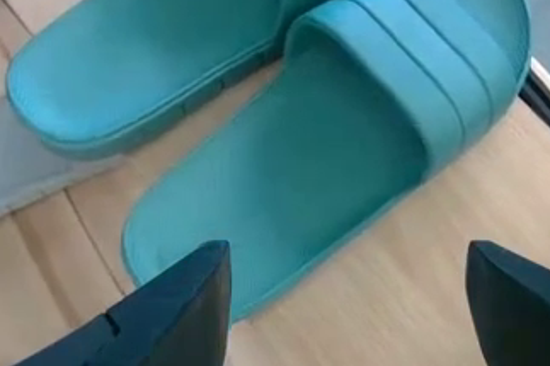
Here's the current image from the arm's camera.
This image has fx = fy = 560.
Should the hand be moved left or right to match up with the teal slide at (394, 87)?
right
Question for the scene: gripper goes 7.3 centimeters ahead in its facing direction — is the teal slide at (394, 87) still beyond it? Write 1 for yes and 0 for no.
1
